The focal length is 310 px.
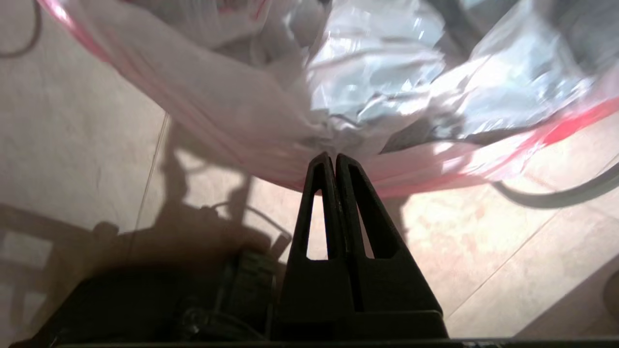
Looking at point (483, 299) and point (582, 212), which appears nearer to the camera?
point (582, 212)

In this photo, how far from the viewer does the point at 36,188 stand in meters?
0.458

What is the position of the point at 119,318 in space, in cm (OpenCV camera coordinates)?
(-22.7, 17.1, 36.9)

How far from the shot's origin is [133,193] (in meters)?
0.464

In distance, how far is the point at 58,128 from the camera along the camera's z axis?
41.4 cm

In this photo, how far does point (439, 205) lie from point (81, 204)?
55.2 cm

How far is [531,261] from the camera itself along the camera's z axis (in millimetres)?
543

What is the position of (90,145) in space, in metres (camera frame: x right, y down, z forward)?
(-0.302, -0.041, 0.427)

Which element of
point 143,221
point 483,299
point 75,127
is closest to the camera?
point 75,127

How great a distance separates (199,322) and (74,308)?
23.4 cm

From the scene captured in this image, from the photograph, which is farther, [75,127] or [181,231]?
[181,231]

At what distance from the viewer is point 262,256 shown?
1.586 feet

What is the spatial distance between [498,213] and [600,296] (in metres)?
0.326

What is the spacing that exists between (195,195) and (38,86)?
0.765ft

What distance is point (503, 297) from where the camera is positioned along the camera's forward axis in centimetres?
58.8

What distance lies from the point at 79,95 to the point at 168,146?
4.76 inches

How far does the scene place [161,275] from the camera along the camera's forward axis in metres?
0.525

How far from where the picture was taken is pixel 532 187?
0.470 meters

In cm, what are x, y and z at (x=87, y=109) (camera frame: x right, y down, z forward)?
(-28.9, -8.5, 40.3)

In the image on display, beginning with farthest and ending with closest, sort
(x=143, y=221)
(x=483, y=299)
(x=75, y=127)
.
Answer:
1. (x=483, y=299)
2. (x=143, y=221)
3. (x=75, y=127)

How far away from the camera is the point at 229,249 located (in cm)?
52.0

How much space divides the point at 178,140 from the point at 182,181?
0.064 m

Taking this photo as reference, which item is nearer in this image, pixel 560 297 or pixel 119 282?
pixel 119 282
